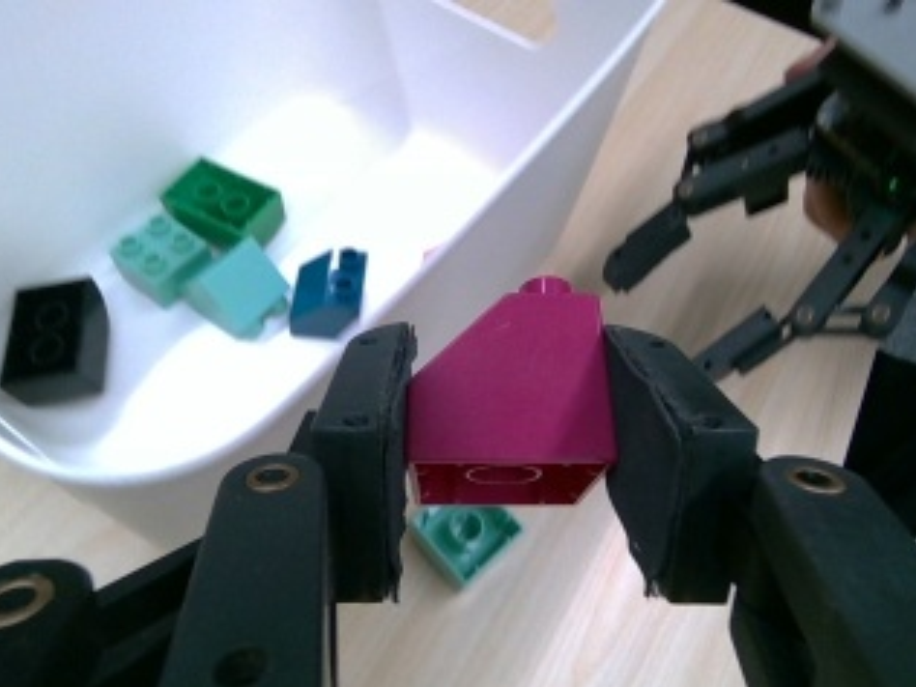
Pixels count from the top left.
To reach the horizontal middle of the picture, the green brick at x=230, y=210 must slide right.
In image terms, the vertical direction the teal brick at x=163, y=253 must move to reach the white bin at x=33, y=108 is up.
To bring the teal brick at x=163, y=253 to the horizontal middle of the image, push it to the right.
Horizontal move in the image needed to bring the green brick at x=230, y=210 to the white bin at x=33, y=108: left.
